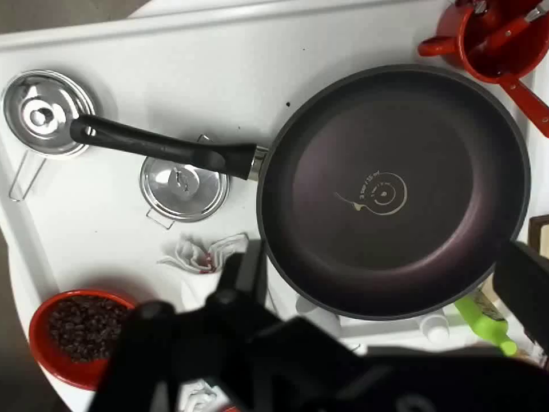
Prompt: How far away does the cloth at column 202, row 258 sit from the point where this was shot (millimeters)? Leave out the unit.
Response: 572

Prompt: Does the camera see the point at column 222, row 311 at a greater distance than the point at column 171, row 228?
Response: no

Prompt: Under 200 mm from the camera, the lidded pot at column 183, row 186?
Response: no

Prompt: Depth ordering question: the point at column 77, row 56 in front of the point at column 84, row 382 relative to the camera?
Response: yes

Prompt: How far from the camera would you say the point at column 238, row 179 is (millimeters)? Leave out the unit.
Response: 526

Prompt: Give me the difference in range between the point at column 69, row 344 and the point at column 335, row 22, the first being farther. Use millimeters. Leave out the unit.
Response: 137

